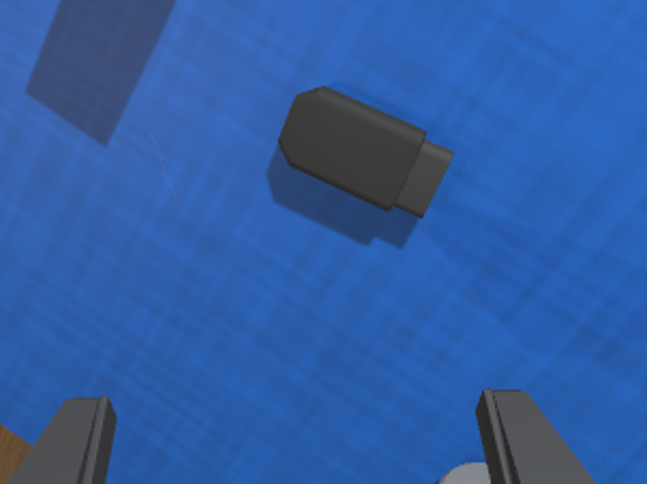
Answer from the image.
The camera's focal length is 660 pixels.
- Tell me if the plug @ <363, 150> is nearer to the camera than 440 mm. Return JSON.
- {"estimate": true}
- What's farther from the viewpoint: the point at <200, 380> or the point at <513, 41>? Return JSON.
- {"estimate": "point at <200, 380>"}
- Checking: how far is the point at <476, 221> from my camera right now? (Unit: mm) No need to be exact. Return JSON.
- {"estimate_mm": 198}
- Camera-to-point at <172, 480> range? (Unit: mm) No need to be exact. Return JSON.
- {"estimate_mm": 264}
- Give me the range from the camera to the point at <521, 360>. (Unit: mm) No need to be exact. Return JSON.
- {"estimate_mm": 212}
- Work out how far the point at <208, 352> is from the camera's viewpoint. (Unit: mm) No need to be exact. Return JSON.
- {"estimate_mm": 238}
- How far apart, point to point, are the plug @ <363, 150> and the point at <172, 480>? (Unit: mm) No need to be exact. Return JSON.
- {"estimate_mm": 157}
